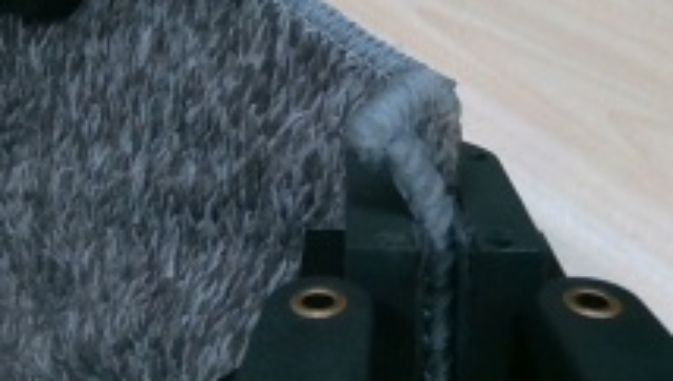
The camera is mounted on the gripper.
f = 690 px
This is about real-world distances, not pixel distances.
**Question:** Distance between the spot at pixel [224, 253] and the spot at pixel [595, 256] please
Round it. Don't use digits.
**Answer:** Twelve centimetres

**Question:** How far is the spot at pixel [555, 190] from the spot at pixel [7, 108]? Round it. Don't use digits.
**Answer:** Fourteen centimetres

**Question:** What is the Euclidean distance between the spot at pixel [246, 206] and the spot at pixel [517, 281]? Round it. Don't use digits.
**Answer:** Five centimetres

**Question:** Of the spot at pixel [7, 108] and the spot at pixel [246, 206], which one is farther from the camera?
**Answer:** The spot at pixel [7, 108]

**Question:** What distance separates the spot at pixel [517, 281] from the camera? Round it. Don't use digits.
**Answer:** Eight centimetres

**Question:** Depth to the spot at pixel [589, 253], please. Round it. Don't use digits.
**Answer:** Nineteen centimetres

**Question:** At what distance from the camera does the spot at pixel [224, 253] appear? Round it. Don't use digits.
**Answer:** Eleven centimetres

